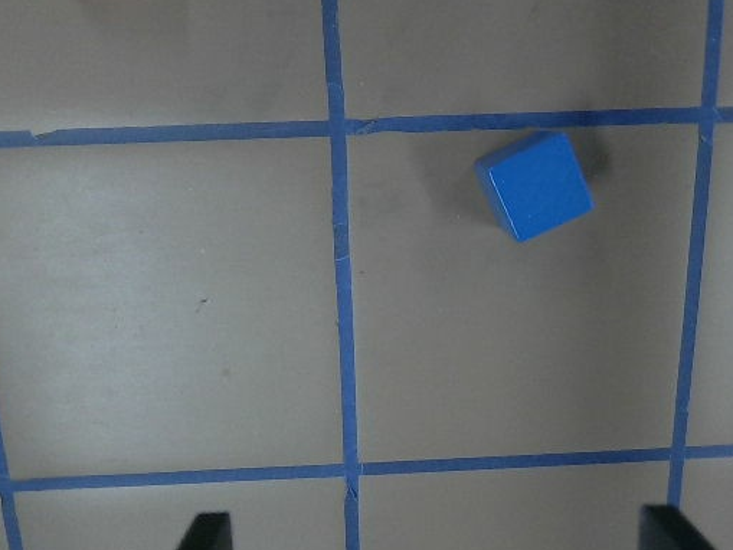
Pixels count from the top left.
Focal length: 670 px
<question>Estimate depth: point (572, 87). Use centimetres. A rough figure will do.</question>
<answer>42 cm</answer>
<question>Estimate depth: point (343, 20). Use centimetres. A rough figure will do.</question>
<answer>41 cm</answer>
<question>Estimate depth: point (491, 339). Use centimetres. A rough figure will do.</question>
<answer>46 cm</answer>
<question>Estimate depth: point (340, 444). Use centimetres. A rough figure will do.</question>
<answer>48 cm</answer>
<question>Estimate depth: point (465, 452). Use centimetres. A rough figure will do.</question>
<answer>48 cm</answer>
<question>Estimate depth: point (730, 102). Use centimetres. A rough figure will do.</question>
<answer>42 cm</answer>
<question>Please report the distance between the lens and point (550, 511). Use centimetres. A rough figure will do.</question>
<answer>49 cm</answer>
